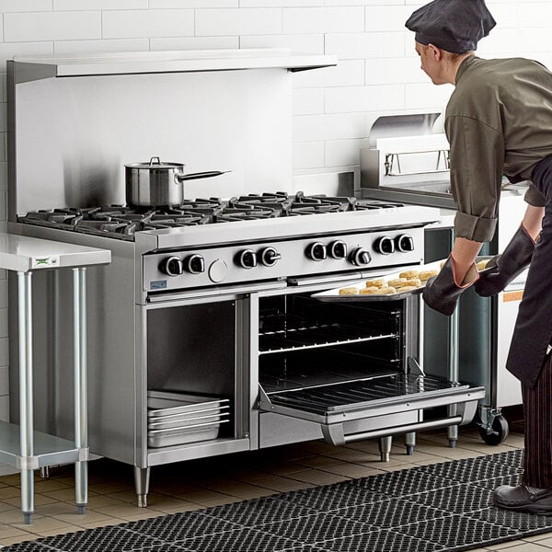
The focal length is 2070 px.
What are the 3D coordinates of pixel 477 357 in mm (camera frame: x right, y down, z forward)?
(825, 333, 8469)

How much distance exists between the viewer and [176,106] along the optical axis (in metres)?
8.24

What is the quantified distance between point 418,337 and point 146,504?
4.42 ft

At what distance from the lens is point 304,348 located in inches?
299

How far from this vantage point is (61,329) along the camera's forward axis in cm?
752

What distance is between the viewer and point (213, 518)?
695cm

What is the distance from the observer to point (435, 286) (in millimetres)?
6808

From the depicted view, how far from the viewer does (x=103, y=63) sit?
300 inches

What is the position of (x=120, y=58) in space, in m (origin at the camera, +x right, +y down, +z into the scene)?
(-0.58, -0.82, 7.81)

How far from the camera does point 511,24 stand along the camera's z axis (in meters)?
9.67

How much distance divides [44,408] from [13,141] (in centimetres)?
100

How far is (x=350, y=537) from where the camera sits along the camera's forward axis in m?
6.61

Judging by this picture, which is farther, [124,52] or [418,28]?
[124,52]

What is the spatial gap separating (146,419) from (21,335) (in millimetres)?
595

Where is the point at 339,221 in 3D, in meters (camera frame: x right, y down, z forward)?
(0.23, -0.20, 7.54)

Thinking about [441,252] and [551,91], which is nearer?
[551,91]

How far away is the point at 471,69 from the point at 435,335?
2212mm

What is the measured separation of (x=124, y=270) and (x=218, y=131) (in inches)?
61.0

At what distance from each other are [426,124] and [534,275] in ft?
9.51

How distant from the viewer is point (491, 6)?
953 centimetres

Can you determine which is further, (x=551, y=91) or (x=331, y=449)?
(x=331, y=449)
